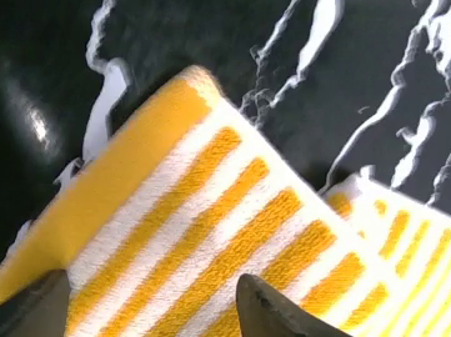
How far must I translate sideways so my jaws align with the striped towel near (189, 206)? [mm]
right by 12 millimeters
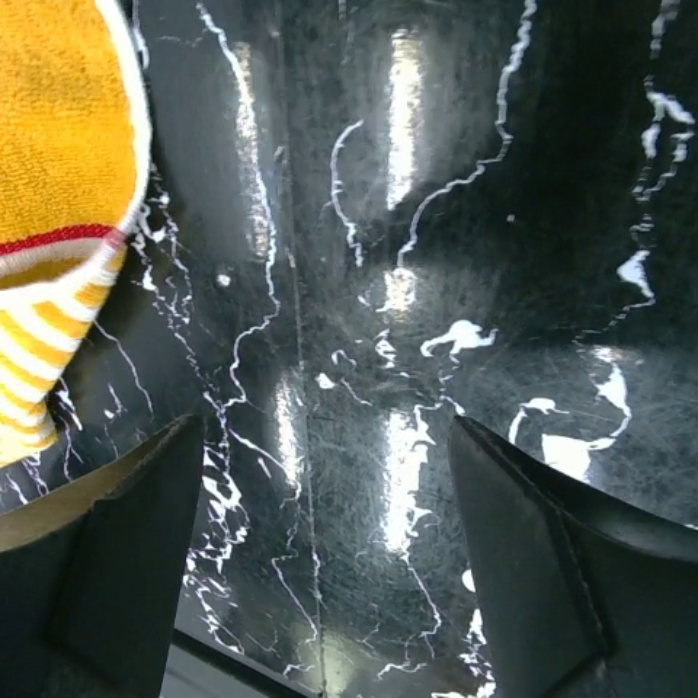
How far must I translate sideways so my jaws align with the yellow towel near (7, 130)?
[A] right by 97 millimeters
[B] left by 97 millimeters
[B] left by 97 millimeters
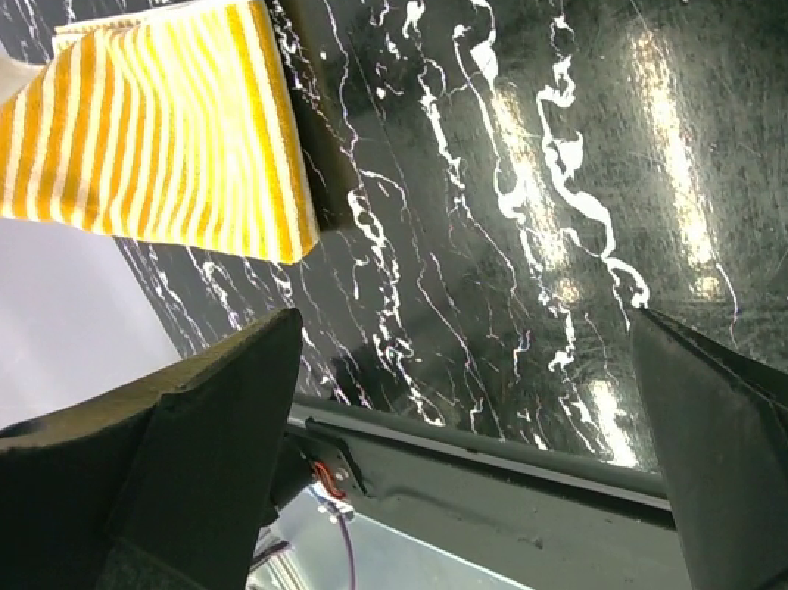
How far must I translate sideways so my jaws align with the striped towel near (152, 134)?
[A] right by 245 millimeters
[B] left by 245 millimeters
[B] left by 245 millimeters
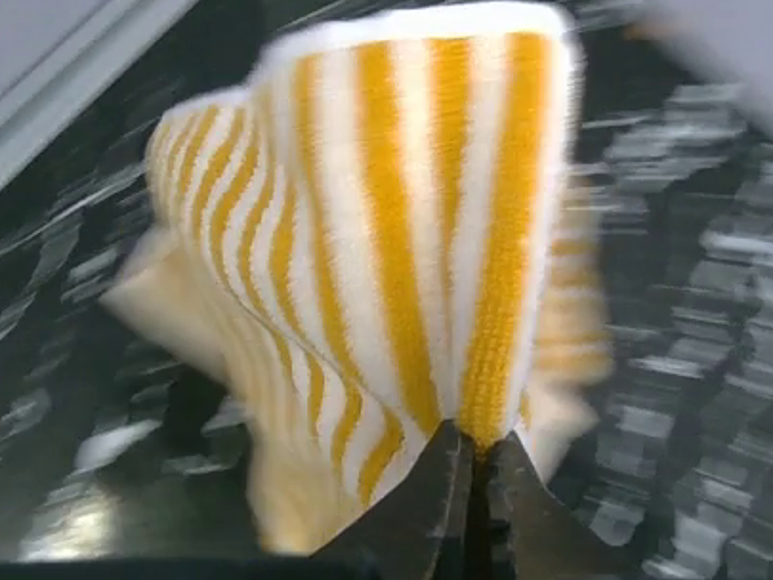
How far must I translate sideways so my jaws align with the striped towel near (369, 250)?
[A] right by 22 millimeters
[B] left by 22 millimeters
[B] left by 22 millimeters
